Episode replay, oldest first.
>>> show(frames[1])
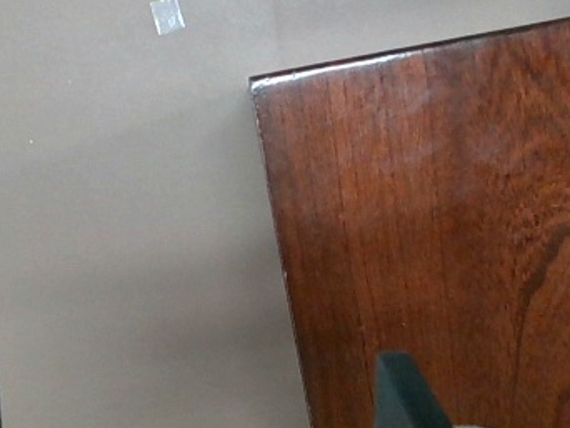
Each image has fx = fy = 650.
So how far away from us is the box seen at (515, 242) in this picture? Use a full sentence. Looking through the camera, the box seen at (515, 242) is about 378mm away.
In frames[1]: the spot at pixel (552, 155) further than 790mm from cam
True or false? False.
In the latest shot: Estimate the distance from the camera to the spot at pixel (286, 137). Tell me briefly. The spot at pixel (286, 137) sits 359mm from the camera.
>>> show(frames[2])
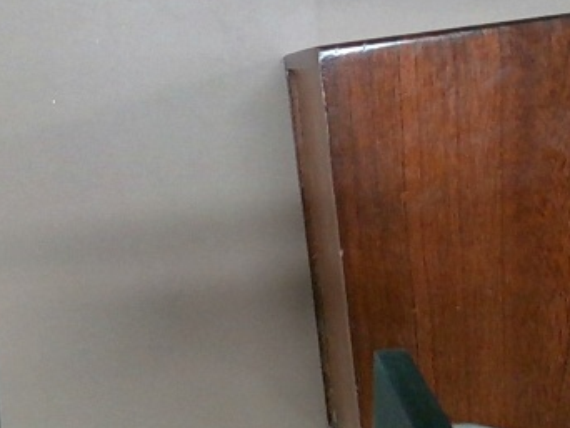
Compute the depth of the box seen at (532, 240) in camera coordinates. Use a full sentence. Relative to the camera, the box seen at (532, 240) sits at a depth of 373mm.
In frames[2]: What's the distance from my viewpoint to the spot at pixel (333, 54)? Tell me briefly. The depth of the spot at pixel (333, 54) is 341mm.
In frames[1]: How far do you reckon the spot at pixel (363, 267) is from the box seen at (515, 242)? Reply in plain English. Straight-line distance, the spot at pixel (363, 267) to the box seen at (515, 242): 84mm.
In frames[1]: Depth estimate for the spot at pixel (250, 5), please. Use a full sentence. Looking through the camera, the spot at pixel (250, 5) is about 547mm away.
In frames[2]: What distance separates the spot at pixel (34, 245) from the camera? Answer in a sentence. The camera's distance to the spot at pixel (34, 245) comes out to 554mm.
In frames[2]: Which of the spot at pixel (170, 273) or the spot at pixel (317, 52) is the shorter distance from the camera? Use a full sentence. Between the spot at pixel (317, 52) and the spot at pixel (170, 273), the nearer to the camera turns out to be the spot at pixel (317, 52).
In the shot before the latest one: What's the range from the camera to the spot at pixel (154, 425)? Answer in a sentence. The camera's distance to the spot at pixel (154, 425) comes out to 601mm.
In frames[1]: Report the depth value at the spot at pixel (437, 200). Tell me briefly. The spot at pixel (437, 200) sits 371mm from the camera.
